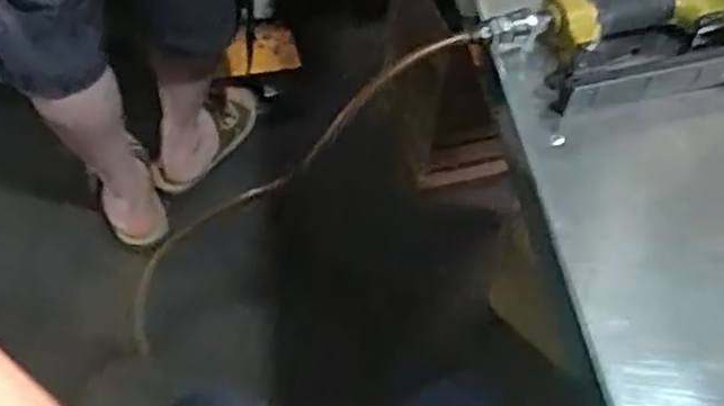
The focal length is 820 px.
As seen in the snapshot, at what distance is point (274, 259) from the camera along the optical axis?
1401 millimetres

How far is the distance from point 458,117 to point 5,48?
75.9 cm

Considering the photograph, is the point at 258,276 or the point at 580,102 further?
the point at 258,276

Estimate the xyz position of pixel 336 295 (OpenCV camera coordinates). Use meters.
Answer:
(-0.044, 0.152, 1.379)

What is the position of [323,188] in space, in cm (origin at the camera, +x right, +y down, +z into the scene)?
(-6.6, -2.6, 139.8)

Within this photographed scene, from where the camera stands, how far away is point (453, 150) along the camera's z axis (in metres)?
1.44

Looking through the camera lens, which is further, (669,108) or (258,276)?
(258,276)

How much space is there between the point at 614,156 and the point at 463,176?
2.927 ft

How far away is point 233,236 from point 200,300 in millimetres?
120

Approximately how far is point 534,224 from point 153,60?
670mm

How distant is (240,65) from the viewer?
1.45 m

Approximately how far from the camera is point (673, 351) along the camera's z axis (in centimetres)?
46.0

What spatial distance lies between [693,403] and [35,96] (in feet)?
2.83

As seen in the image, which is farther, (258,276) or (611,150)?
(258,276)

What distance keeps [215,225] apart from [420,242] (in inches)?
14.04

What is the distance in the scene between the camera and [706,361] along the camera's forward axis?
1.502 feet

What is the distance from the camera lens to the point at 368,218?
4.581 ft

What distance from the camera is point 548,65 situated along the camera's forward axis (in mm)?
615

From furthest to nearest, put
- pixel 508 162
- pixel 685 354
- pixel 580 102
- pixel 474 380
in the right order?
1. pixel 508 162
2. pixel 474 380
3. pixel 580 102
4. pixel 685 354

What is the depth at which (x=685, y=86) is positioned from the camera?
59.1 cm

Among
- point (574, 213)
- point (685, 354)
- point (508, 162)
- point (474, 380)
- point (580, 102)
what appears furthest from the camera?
point (508, 162)

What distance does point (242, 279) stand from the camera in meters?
1.40

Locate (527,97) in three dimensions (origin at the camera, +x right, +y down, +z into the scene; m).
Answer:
(0.119, -0.077, 0.589)
